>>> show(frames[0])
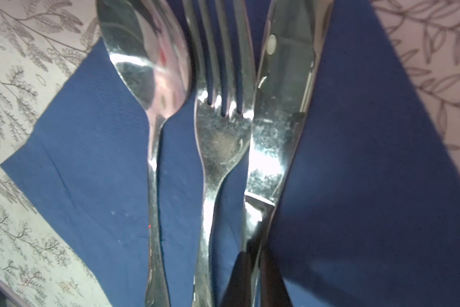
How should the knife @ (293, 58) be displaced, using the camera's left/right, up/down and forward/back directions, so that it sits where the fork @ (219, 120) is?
left by 2.3 centimetres, then down by 1.6 centimetres, then forward by 1.6 centimetres
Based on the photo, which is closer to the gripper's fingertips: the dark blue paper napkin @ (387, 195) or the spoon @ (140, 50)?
the dark blue paper napkin
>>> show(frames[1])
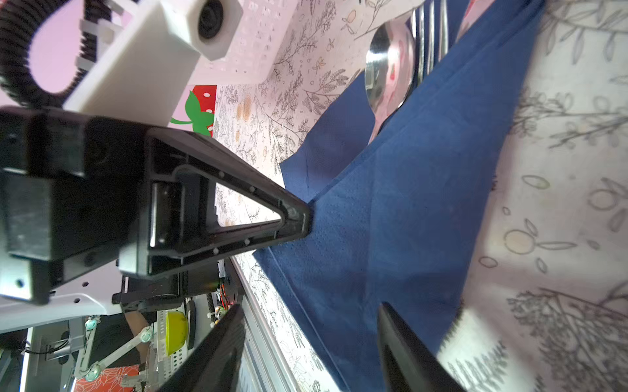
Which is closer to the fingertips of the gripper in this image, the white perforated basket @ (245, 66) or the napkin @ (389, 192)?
the napkin
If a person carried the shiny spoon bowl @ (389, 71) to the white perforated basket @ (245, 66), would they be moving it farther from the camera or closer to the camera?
farther
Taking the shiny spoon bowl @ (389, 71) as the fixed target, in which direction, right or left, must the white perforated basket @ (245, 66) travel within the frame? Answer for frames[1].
right
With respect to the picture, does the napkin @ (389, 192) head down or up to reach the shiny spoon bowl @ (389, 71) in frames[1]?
up
